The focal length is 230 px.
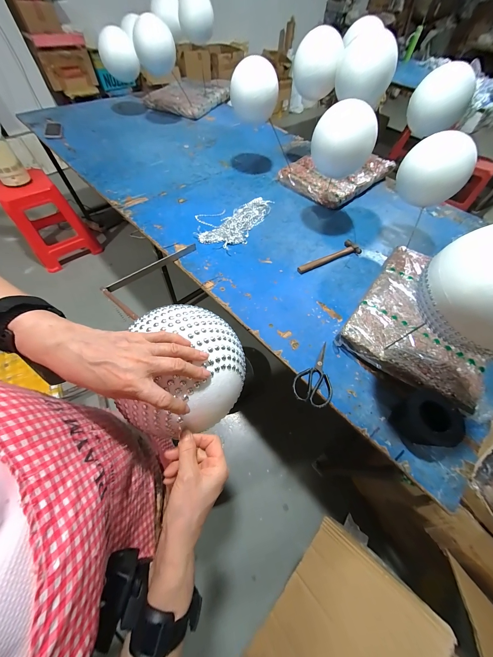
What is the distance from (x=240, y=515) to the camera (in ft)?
3.57

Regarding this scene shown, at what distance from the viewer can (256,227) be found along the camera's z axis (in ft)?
3.13

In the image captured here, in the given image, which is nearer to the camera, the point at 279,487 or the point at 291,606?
the point at 291,606

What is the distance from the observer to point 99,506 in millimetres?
208

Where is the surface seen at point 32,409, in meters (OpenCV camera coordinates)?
(-0.194, 0.073, 0.207)

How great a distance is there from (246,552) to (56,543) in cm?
119.6

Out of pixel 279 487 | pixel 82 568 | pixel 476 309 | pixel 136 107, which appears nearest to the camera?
pixel 82 568

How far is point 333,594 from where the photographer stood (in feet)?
1.58

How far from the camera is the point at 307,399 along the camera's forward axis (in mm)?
575

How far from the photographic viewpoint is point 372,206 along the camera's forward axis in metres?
1.12

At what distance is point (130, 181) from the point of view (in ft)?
3.65

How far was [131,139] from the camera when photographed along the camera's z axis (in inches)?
53.94

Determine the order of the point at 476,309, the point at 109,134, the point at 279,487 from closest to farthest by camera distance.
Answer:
the point at 476,309
the point at 279,487
the point at 109,134

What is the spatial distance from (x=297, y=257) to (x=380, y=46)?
749 millimetres

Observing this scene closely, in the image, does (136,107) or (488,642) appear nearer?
(488,642)

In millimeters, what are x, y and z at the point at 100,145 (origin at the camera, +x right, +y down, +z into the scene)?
(-824, -1036, 1292)

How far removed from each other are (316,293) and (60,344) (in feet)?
2.32

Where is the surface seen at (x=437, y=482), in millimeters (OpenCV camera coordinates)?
(424, 342, 508)

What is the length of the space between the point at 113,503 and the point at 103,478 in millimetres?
34

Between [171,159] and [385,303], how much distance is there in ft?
4.22

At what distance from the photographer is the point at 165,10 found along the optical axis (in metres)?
1.48

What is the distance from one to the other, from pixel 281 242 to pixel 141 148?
1075 millimetres

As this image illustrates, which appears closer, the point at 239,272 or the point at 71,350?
the point at 71,350
